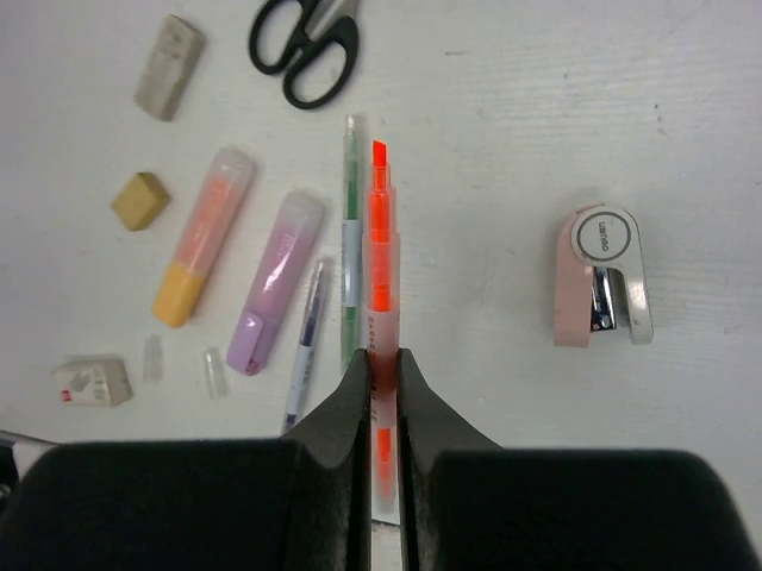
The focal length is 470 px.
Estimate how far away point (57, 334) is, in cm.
35.2
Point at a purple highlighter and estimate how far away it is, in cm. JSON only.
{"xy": [276, 286], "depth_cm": 26.7}
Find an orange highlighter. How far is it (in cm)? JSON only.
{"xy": [203, 237], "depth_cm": 27.3}
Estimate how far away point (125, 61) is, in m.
0.277
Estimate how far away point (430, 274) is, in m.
0.250
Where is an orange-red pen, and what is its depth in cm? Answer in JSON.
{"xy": [380, 249], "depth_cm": 11.8}
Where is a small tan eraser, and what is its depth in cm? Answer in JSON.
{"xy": [141, 200], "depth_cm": 28.2}
